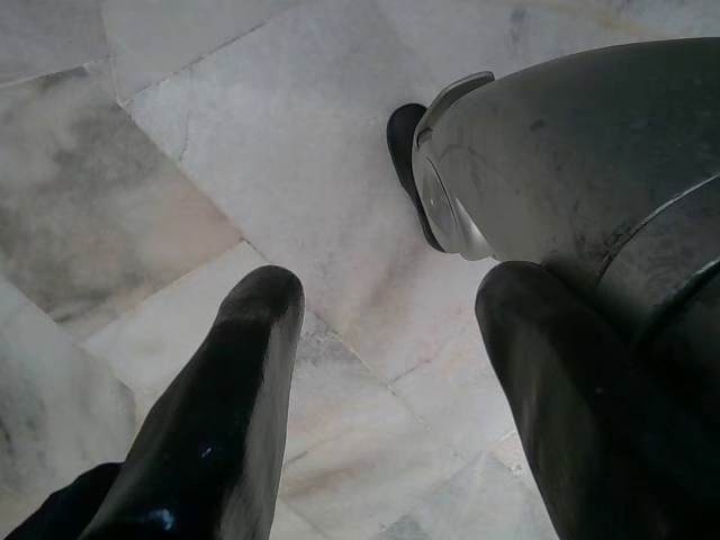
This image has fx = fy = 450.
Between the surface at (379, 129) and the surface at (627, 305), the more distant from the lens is the surface at (379, 129).
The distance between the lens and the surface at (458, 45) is 0.53 m.
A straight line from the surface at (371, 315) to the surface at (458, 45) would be 0.36 m long.
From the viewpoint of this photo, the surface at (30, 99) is 0.57 m away.
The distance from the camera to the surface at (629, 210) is 0.08 m.
